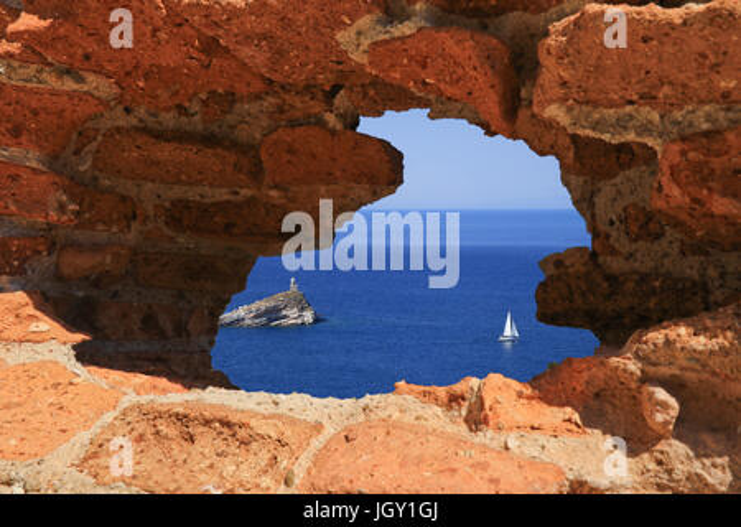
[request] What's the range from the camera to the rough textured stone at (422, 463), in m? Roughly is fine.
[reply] 1.04
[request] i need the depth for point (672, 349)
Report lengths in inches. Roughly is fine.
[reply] 41
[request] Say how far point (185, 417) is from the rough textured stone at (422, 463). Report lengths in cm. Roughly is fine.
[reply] 25
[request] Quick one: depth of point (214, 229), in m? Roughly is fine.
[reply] 1.13
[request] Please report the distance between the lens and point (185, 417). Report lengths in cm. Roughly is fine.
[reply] 107
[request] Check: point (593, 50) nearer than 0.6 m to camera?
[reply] Nope
